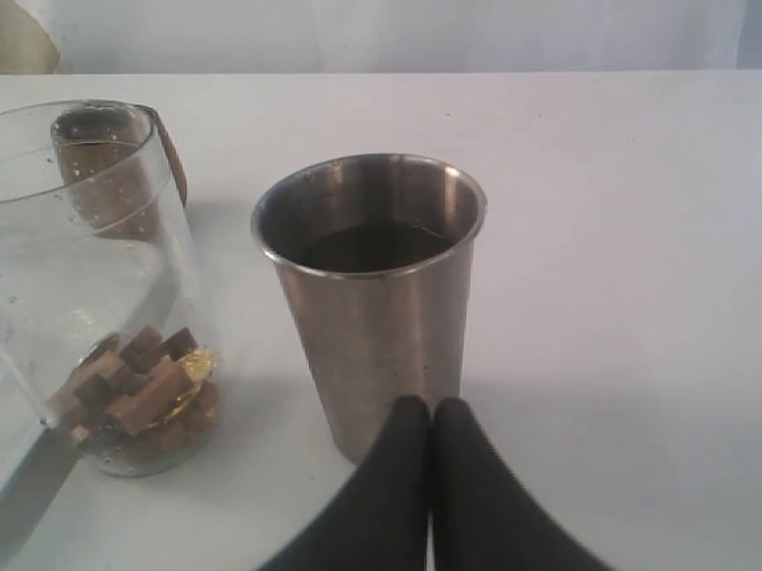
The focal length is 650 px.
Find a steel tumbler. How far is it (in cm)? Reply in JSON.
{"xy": [373, 290], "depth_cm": 21.6}
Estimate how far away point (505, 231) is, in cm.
45.3
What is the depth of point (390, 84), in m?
0.686
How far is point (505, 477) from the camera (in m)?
0.090
